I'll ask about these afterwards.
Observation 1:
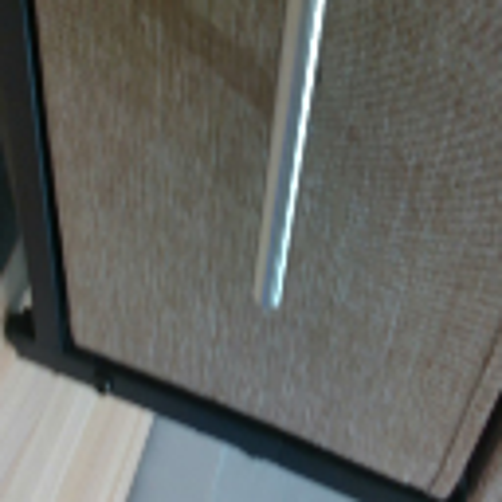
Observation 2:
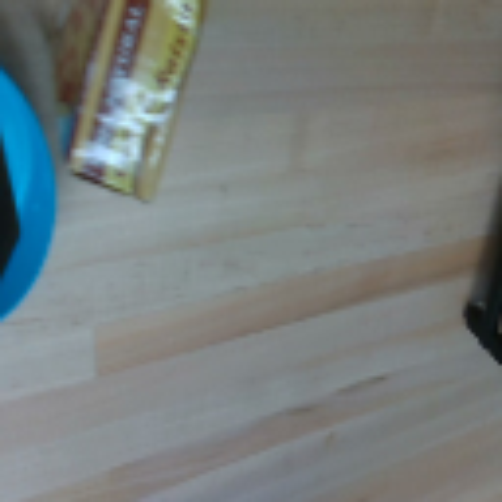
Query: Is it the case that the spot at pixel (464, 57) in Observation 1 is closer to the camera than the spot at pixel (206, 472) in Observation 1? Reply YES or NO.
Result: YES
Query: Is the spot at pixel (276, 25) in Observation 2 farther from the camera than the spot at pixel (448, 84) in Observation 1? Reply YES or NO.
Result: YES
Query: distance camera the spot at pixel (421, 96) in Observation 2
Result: 45.0cm
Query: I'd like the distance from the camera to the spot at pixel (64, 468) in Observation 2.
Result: 43.9cm
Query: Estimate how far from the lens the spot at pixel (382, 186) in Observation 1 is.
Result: 17.7cm
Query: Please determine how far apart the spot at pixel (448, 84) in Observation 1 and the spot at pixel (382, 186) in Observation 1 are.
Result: 3.4cm
